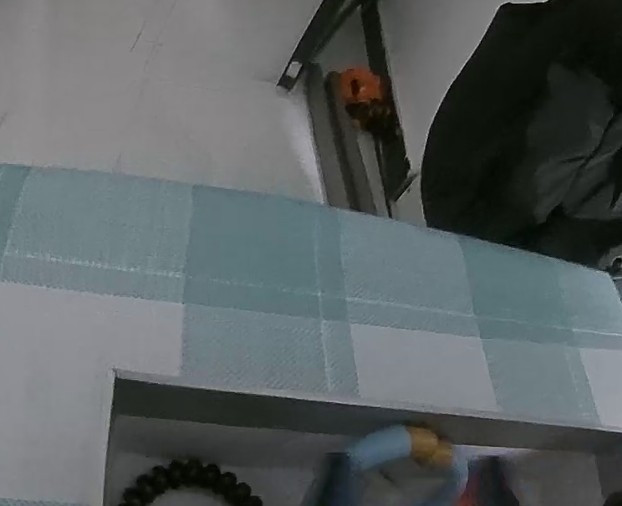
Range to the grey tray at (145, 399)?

Depth: 0.111 meters.

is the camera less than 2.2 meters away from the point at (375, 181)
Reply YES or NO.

YES

